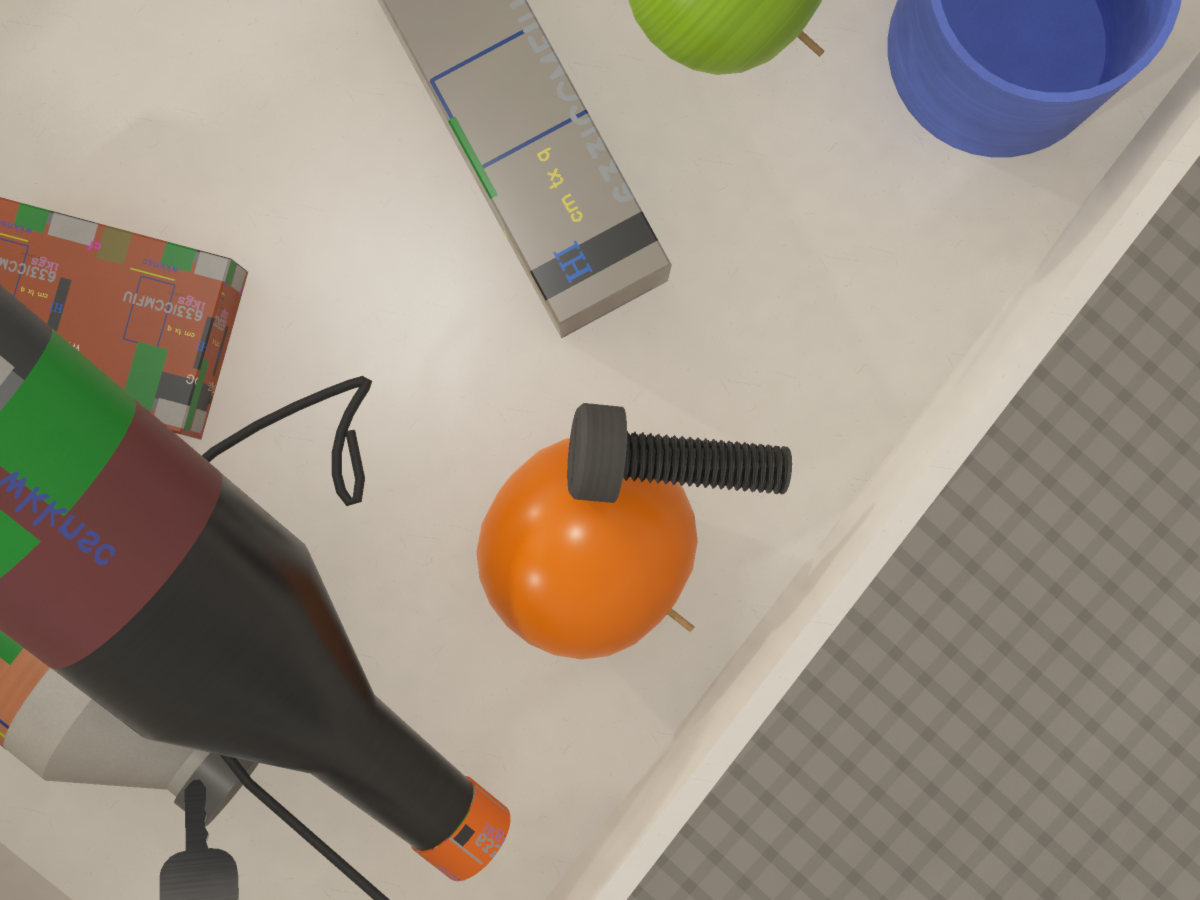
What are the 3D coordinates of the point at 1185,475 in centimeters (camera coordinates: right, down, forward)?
(21.2, 0.9, 63.3)

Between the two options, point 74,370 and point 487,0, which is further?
point 487,0

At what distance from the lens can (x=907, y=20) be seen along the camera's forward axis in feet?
1.960

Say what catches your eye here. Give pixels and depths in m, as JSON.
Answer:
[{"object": "bolt", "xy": [663, 459], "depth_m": 0.545}]

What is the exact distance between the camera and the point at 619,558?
1.820 ft

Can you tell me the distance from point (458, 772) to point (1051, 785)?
21.5cm

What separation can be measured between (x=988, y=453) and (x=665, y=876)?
191 mm

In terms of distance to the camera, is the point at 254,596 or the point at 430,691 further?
the point at 430,691

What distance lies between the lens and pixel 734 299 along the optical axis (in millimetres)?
633

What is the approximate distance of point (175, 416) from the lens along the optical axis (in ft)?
1.968

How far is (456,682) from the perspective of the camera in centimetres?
62.6

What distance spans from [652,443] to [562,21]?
183 millimetres

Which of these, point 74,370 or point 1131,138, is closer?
point 74,370

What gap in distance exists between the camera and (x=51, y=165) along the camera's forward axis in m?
0.636

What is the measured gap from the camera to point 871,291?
634 mm

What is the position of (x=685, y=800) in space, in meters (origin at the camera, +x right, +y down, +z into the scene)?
(0.025, 0.102, 0.508)

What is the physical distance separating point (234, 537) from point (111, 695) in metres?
0.058

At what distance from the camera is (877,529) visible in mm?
518
